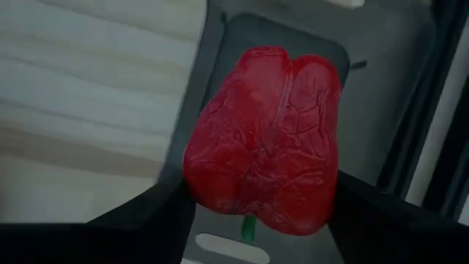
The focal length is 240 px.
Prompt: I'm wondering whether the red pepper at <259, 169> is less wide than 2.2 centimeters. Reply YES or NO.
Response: NO

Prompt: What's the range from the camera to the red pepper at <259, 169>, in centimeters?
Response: 8.2 centimeters

